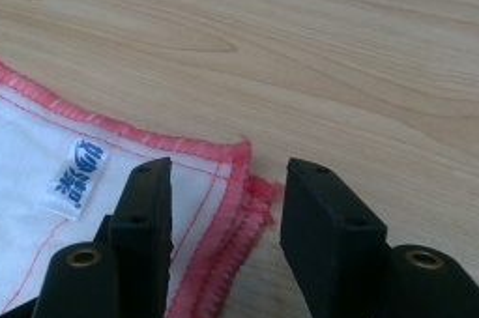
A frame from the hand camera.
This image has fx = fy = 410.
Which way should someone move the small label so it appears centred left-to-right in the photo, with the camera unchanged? right
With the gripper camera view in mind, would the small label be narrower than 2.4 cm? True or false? true
